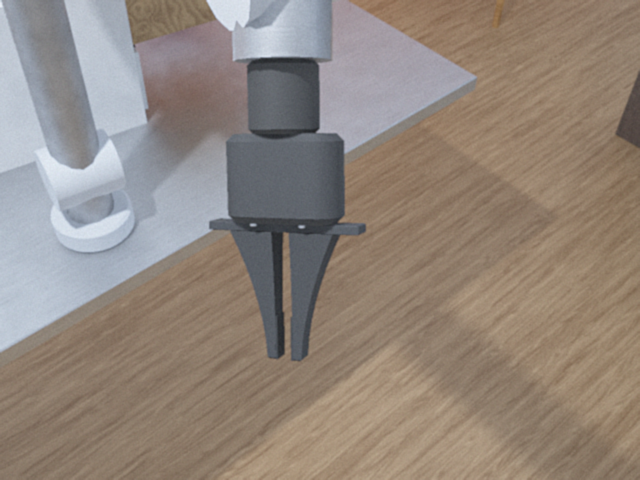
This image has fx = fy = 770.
I want the one farther from the camera, the surface at (115, 65) or the surface at (463, 402).
=> The surface at (463, 402).
Please tell me the depth of the surface at (112, 335) as seen from the camera.
=> 190.9 centimetres.
Say the depth of the surface at (9, 63).
=> 104.9 centimetres.
From the camera's point of view, which is nearer: the surface at (174, 24) or the surface at (30, 88)?
=> The surface at (30, 88).
Tell me how far it is between the surface at (112, 335) and the surface at (30, 88).
=> 111.9 centimetres.
distance from camera to the surface at (96, 124)?
=> 118.9 centimetres.
